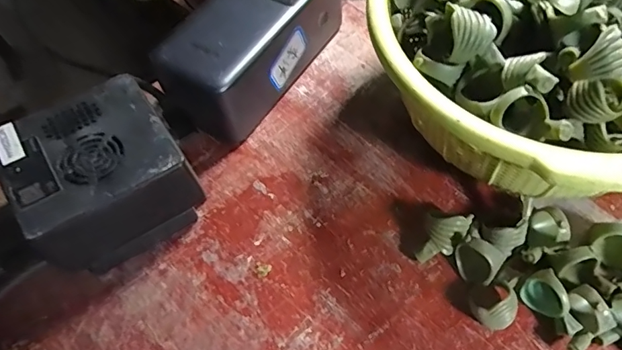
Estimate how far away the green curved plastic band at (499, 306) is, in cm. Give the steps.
Edges: (468, 306), (518, 306)
Physical span ≈ 2.4 cm
Apparent span = 518 - 468 = 50 px
Focal length ≈ 470 px
Depth = focal length * physical span / apparent span = 470 * 2.4 / 50 = 22.6 cm
